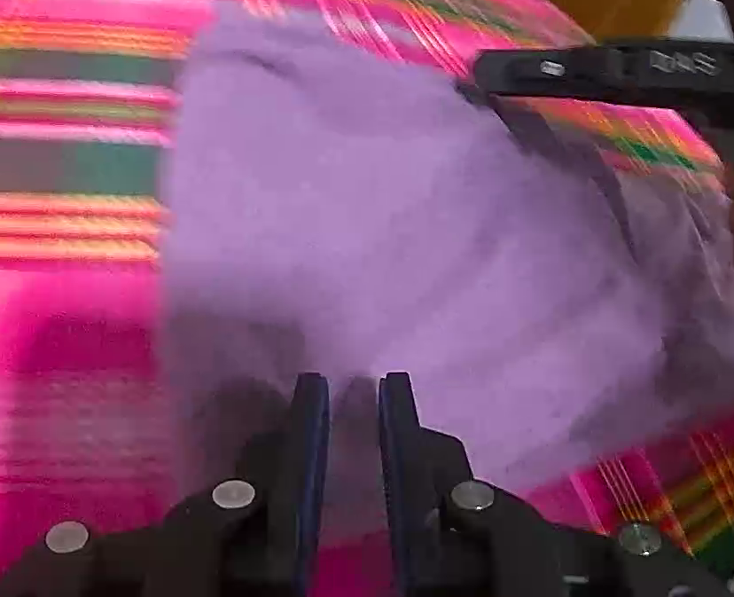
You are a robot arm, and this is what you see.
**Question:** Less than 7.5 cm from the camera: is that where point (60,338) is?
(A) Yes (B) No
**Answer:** B

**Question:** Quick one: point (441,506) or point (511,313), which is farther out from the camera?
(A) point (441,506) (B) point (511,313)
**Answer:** B

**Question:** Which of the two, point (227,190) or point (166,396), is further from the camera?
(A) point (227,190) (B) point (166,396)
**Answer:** A

